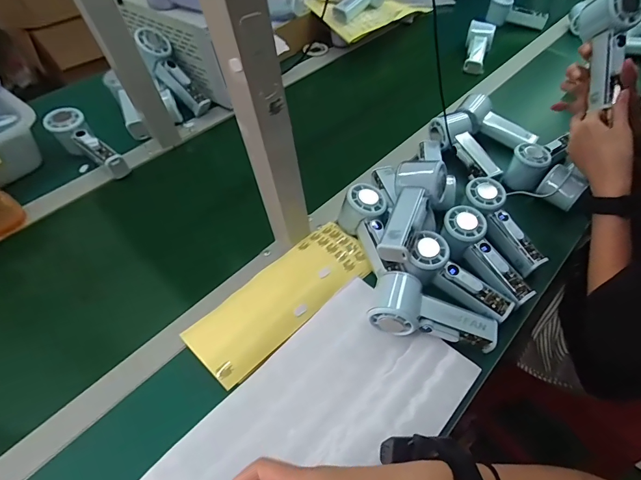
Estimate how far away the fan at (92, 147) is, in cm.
60.5
